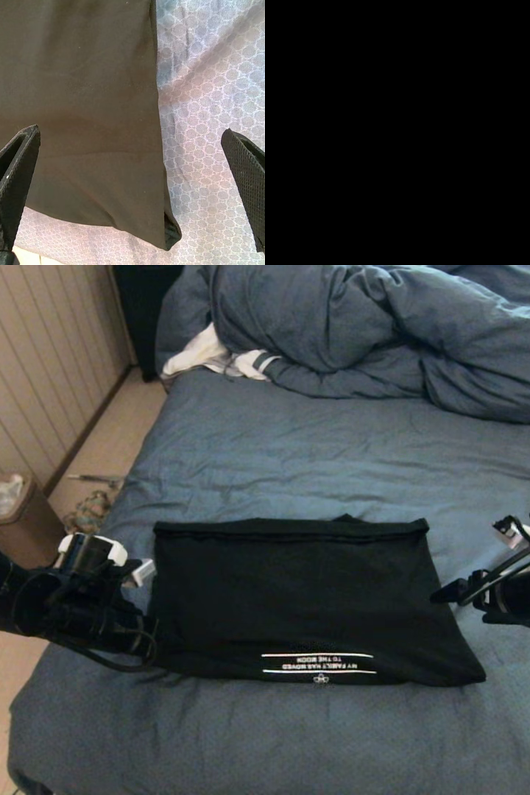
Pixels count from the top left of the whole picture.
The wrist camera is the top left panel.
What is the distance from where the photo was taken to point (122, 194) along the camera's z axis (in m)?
0.196

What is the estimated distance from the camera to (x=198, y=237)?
0.639 feet

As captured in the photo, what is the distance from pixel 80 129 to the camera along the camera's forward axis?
0.187 meters

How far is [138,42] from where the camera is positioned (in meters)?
0.146

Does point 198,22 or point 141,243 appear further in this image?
point 141,243

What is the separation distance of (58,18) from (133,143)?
10.1 centimetres

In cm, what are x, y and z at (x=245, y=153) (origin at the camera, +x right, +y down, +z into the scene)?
(4.4, 0.9, 9.7)

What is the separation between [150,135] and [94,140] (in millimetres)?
47

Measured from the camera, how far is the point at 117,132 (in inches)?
6.94

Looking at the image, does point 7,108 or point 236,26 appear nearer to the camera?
point 236,26

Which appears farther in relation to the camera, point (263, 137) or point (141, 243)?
point (141, 243)

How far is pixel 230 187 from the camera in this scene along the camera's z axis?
172 mm

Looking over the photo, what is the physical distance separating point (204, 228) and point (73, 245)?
155 mm

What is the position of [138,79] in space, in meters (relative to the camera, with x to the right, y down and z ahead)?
(0.004, -0.034, 0.155)

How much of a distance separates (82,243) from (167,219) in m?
0.117

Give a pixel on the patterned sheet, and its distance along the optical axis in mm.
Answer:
[244,73], 144 mm

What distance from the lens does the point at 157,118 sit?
162 millimetres

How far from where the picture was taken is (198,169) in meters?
0.175
